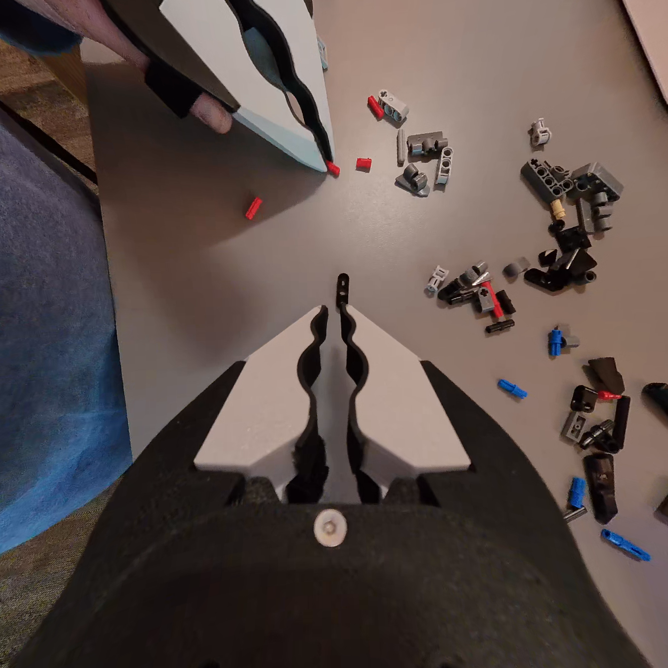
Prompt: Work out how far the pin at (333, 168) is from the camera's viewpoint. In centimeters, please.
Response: The camera is 18.9 cm from the pin at (333, 168).

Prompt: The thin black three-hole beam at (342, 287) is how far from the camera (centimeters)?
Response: About 18.1 cm from the camera.

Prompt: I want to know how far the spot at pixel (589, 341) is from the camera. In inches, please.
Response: It's 6.9 in away.

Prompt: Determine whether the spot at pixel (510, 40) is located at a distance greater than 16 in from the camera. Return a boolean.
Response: False

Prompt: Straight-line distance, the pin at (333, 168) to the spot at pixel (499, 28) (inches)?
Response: My estimate is 6.4 in.

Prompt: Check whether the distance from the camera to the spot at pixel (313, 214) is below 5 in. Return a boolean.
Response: False

